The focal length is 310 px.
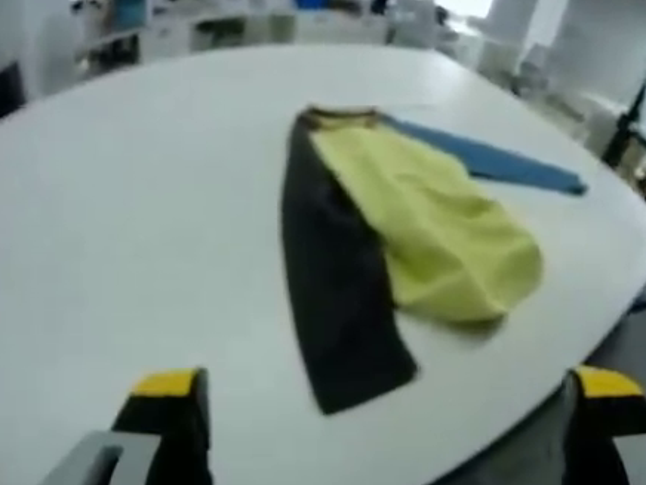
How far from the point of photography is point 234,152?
0.448 m

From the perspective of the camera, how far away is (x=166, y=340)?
0.246 meters

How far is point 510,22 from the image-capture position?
3.044 m

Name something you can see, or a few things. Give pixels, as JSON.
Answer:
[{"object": "table", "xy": [76, 220]}]

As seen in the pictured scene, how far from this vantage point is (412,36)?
6.934 ft

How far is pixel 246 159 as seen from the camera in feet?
1.433

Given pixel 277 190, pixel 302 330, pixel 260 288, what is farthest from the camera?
pixel 277 190

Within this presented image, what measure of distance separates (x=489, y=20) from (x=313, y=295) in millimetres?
5147

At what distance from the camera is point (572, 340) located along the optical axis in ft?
0.835

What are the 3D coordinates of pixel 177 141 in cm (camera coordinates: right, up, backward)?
(-24.7, 16.1, -46.4)

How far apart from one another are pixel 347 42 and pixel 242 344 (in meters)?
2.550

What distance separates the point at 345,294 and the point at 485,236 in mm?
187

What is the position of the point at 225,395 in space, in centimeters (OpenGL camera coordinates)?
(-8.1, -11.8, -22.0)

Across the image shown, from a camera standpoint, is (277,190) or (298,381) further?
(277,190)

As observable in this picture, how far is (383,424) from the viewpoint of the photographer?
0.689 ft

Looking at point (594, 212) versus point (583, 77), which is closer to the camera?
point (594, 212)

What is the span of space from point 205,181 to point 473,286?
344 mm

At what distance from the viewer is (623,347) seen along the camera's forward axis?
0.237 metres
